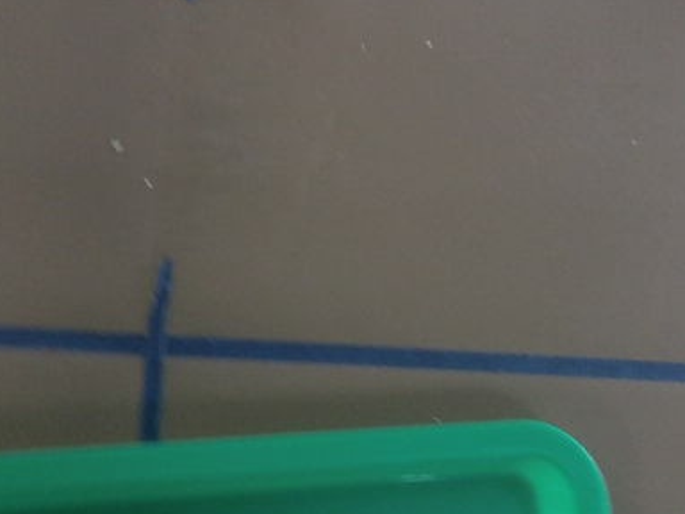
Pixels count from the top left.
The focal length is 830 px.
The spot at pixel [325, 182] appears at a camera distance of 399 mm.
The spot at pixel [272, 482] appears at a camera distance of 357 mm.
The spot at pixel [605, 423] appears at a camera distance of 399 mm.
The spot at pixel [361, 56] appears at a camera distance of 410 mm.
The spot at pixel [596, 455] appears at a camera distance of 397 mm.
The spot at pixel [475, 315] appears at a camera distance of 398 mm.
